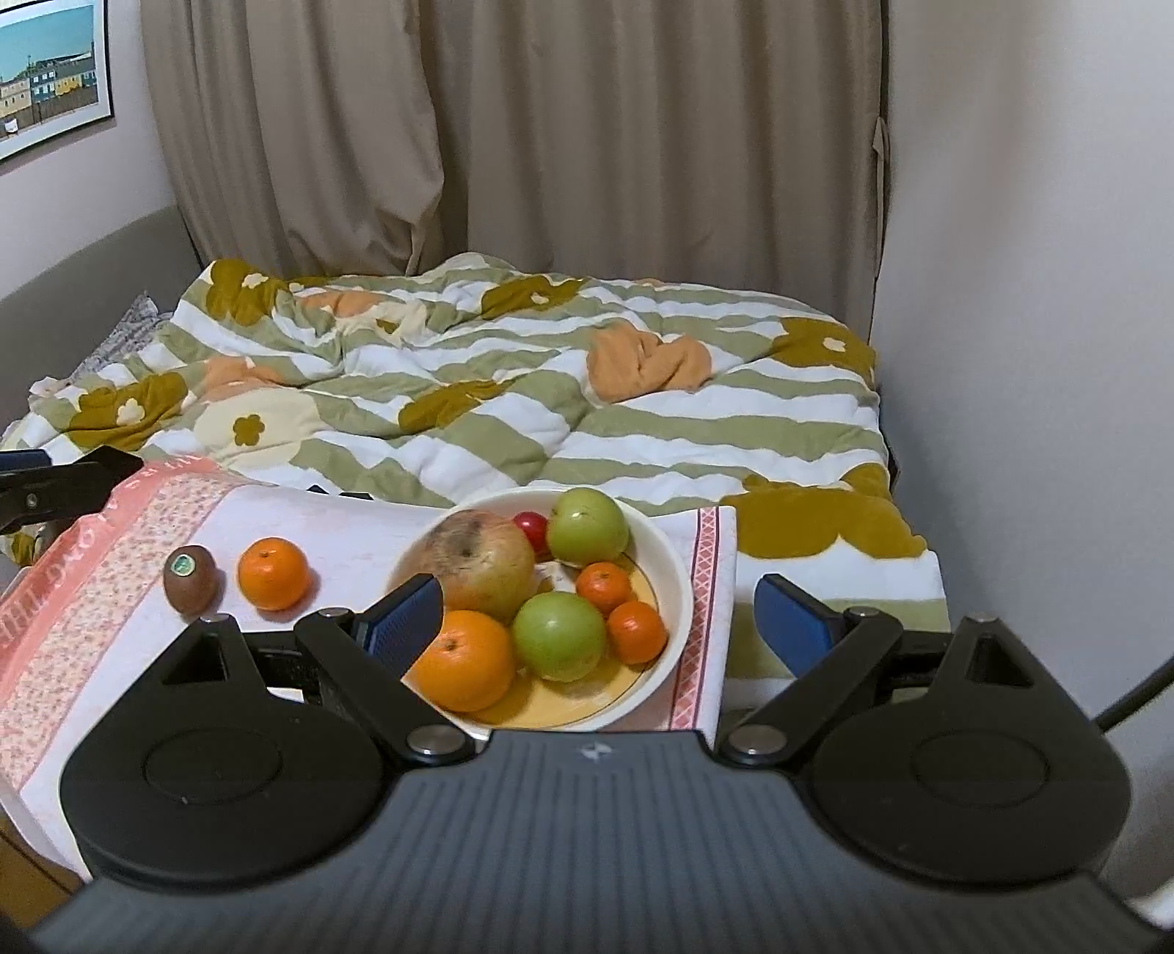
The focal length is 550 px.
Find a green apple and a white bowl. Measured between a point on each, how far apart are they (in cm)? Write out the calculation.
Green apple: pixel (560, 634), depth ≈ 29.1 cm
White bowl: pixel (650, 548), depth ≈ 37.3 cm
Difference across the image ≈ 6.7 cm
Depth difference = 37.3 - 29.1 = 8.2 cm
Distance = sqrt(difference across the image^2 + depth difference^2) = sqrt(6.7^2 + 8.2^2) = 10.6 cm
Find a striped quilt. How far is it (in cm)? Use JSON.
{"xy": [446, 385], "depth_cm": 92.5}
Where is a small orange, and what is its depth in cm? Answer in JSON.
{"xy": [271, 571], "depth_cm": 34.2}
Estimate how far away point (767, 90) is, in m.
1.073
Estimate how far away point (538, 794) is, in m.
0.048
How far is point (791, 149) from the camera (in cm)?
114.8
